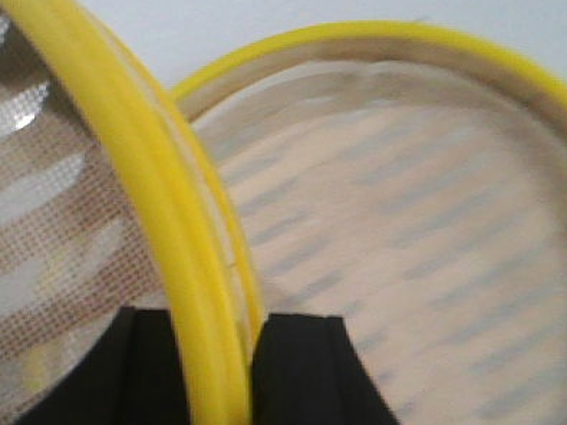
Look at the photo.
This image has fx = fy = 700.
The photo places the spot at pixel <474, 5> at a depth of 33.4 cm.
Going straight from the spot at pixel <488, 201> to the spot at pixel <89, 296> covers 18.4 cm.
Along the camera's viewing axis, the spot at pixel <392, 150> is 28.4 cm out.
